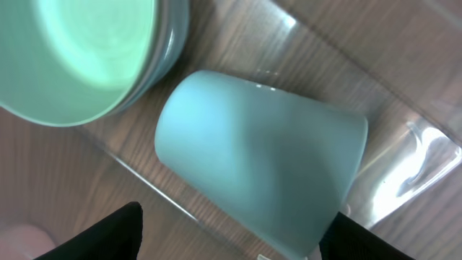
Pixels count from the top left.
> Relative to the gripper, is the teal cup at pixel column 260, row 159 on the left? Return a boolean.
false
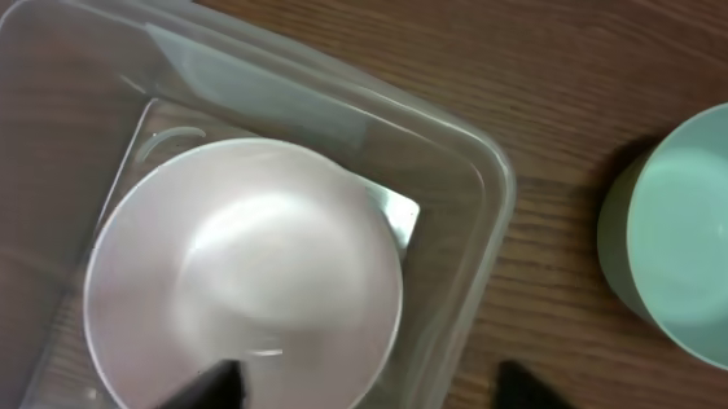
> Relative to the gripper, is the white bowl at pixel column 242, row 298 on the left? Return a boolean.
true
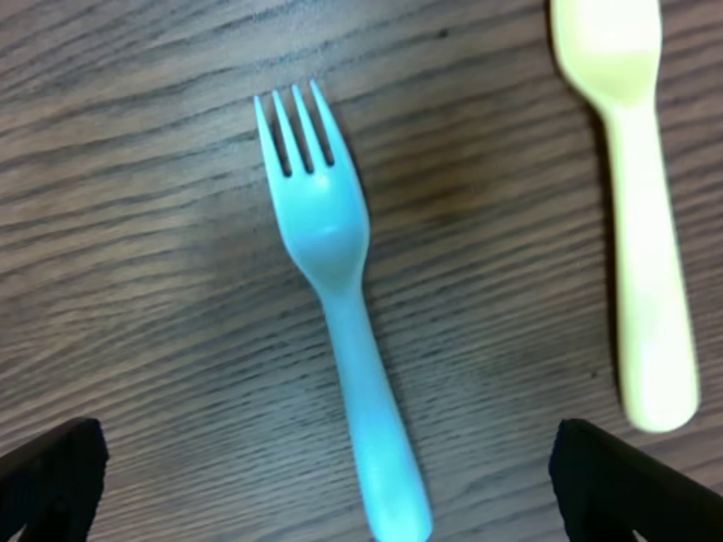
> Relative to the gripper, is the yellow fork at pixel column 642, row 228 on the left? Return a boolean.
false
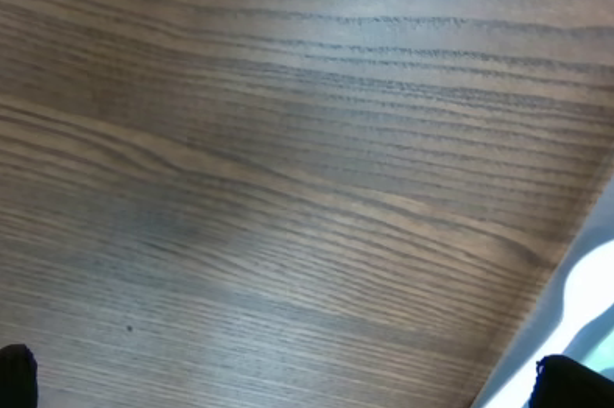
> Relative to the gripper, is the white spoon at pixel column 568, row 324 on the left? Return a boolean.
false
